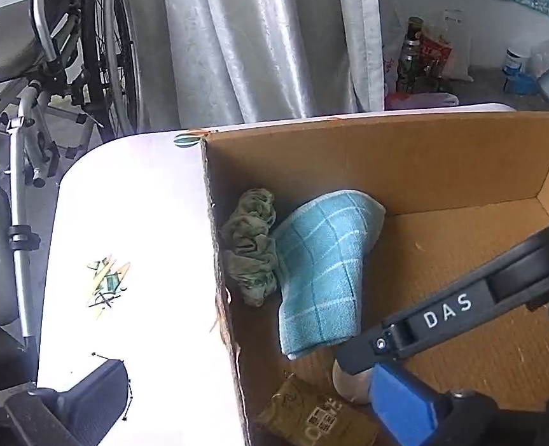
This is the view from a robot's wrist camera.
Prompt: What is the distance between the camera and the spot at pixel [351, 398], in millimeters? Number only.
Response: 323

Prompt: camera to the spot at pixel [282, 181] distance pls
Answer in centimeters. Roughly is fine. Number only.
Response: 41

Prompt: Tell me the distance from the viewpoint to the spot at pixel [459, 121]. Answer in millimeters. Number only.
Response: 404

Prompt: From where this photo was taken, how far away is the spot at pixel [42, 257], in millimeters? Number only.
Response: 663

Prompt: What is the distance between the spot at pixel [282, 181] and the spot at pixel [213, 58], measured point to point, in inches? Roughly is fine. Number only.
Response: 22

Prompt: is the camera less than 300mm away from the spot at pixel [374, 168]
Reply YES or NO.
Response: NO

